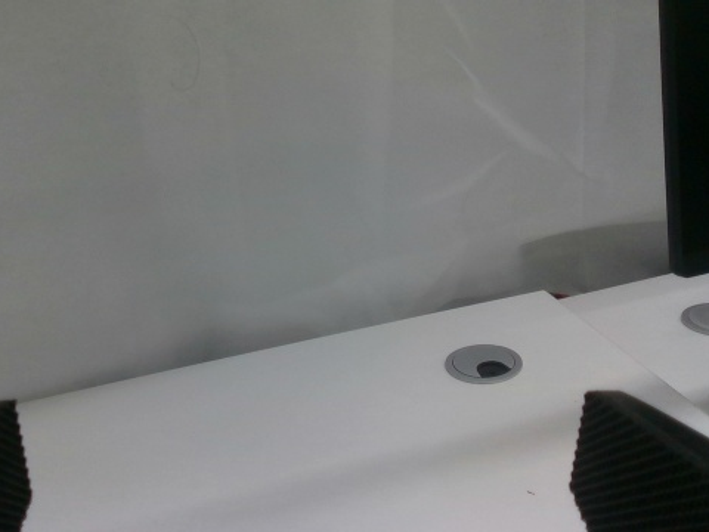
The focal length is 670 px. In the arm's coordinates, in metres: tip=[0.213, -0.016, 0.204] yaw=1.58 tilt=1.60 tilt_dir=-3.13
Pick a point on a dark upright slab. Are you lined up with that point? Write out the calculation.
Dark upright slab: pixel (706, 133)
Spot straight below the gripper: below the image
Offset right in the image: about 0.245 m
Offset up in the image: about 0.304 m
Image right, in the arm's axes = (cos(yaw), sin(yaw)) = (cos(1.58), sin(1.58)) = (-0.009, 1.000)
Image up, in the arm's axes = (-sin(yaw), cos(yaw)) = (-1.000, -0.009)
Move = offset right * image right + offset up * image up = 0.245 * (-0.009, 1.000) + 0.304 * (-1.000, -0.009) = (-0.306, 0.242) m
Target = tip + move = (0.213, -0.016) + (-0.306, 0.242) = (-0.093, 0.226) m
Distance to move = sqrt((-0.306)^2 + 0.242^2) = 0.390 m
Lined up (within 0.02 m)? 0.390 >= 0.02, so no
